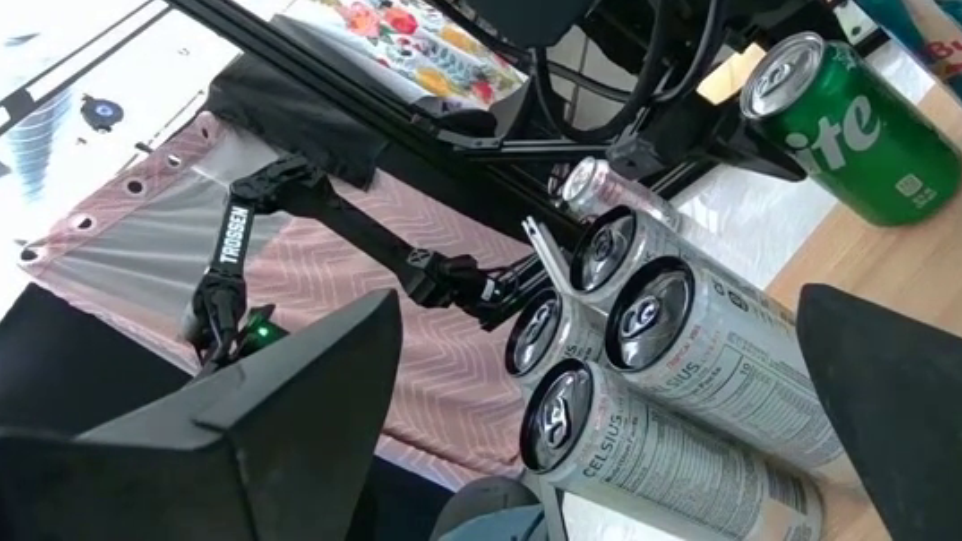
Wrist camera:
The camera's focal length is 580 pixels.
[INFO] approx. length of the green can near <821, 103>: 5.3 in
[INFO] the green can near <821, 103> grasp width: 2.4 in
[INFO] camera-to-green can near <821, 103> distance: 11.4 in
